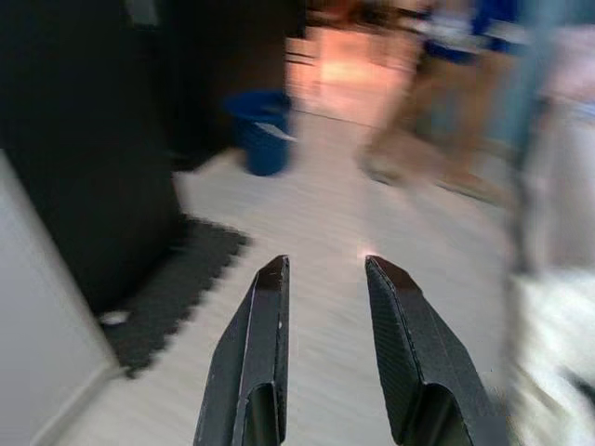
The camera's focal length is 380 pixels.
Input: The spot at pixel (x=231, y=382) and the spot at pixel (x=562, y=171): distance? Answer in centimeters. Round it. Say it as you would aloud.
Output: one hundred thirteen centimetres
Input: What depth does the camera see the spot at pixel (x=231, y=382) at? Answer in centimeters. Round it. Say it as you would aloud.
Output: seven centimetres
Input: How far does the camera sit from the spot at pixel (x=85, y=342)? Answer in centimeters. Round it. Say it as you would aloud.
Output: eighty centimetres
